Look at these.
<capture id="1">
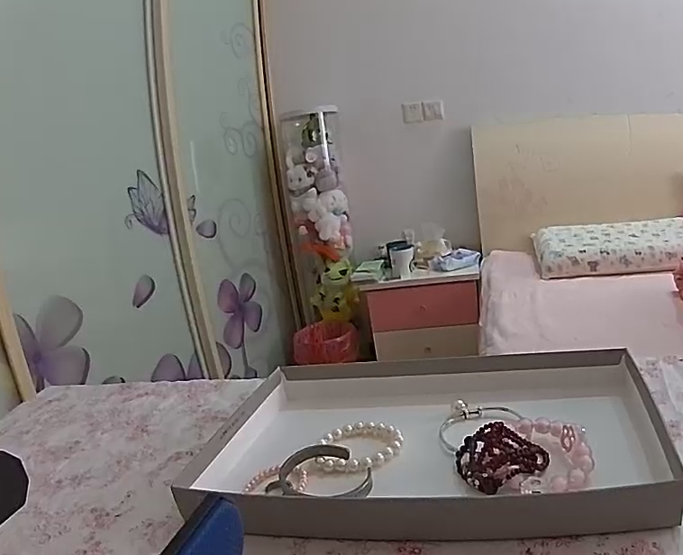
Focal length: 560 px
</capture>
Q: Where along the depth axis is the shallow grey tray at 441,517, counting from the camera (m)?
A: 0.29 meters
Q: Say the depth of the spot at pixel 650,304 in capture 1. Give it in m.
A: 1.43 meters
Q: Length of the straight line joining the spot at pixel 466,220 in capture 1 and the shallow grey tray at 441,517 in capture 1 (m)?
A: 2.18 meters
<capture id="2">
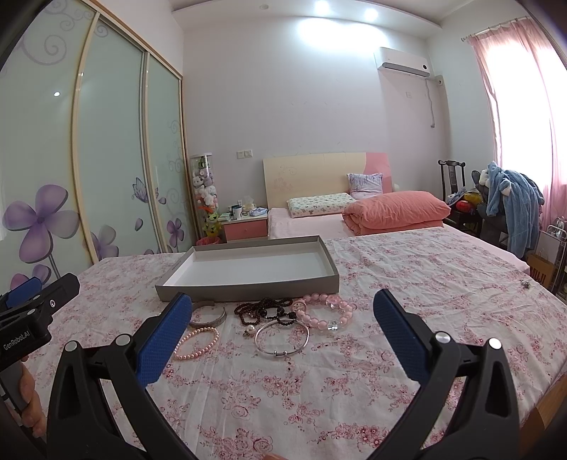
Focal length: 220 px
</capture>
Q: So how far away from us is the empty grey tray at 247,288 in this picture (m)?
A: 0.33 meters
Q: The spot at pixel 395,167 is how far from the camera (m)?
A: 2.42 meters
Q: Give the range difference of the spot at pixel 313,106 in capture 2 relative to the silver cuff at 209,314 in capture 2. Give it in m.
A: 1.89 meters
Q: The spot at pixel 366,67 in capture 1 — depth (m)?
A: 2.34 meters
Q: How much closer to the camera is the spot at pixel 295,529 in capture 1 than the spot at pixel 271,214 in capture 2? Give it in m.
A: 1.84 meters
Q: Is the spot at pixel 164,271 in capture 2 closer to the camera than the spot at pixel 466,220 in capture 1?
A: yes
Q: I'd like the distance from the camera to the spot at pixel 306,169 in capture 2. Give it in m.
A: 2.32 meters
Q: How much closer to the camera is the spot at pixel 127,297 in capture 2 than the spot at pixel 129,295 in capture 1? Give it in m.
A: 1.15 meters
